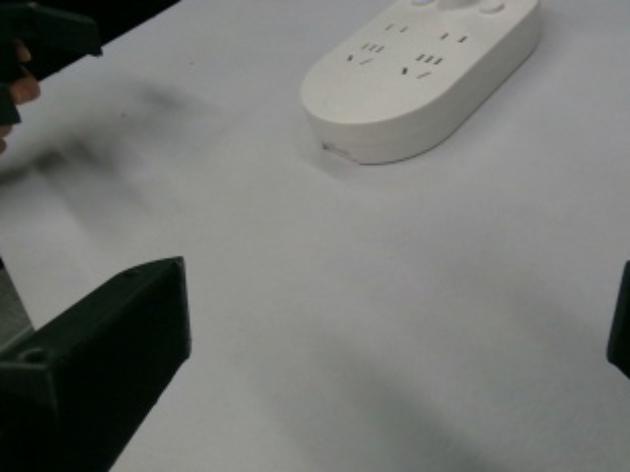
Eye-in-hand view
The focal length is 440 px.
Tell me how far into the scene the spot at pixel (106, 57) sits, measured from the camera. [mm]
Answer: Depth: 507 mm.
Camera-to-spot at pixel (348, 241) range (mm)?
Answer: Looks like 223 mm.
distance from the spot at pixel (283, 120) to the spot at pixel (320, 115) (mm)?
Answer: About 72 mm, straight-line.
